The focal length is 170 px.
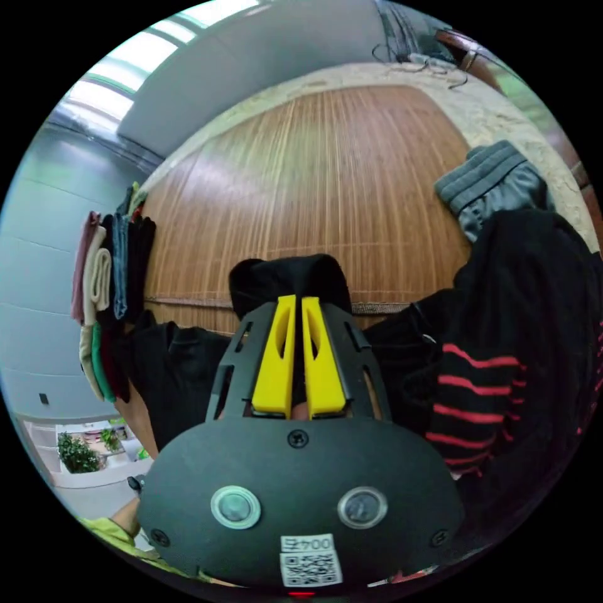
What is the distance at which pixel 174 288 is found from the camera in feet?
1.05

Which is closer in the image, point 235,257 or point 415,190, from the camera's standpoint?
point 415,190

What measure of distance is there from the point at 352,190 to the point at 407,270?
0.13m

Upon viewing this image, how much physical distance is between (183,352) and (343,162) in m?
0.43

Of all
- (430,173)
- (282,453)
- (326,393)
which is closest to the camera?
(282,453)

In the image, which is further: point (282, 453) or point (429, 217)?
point (429, 217)

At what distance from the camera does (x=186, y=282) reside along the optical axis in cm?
30.1

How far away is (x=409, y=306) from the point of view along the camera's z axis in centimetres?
16.3

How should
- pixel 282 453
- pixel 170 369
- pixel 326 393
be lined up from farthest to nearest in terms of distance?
pixel 170 369
pixel 326 393
pixel 282 453

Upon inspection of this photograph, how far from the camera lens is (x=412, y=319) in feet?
0.52

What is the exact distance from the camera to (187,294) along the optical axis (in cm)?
29.6

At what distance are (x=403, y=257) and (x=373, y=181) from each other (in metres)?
0.12

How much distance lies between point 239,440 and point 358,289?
0.586 ft

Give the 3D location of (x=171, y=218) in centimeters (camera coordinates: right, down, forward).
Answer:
(-36.6, -24.5, 37.8)

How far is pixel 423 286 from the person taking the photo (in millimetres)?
163

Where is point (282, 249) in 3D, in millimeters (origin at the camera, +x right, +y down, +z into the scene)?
(-26, -75, 226)

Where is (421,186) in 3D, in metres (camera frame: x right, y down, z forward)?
(0.161, -0.159, 0.170)

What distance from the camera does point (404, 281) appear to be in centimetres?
17.2

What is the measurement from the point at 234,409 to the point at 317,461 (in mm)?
35

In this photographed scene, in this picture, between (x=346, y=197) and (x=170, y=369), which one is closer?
(x=346, y=197)

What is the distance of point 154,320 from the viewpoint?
13.85 inches

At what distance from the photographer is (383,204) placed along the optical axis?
0.616 feet

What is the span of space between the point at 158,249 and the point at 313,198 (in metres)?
0.46
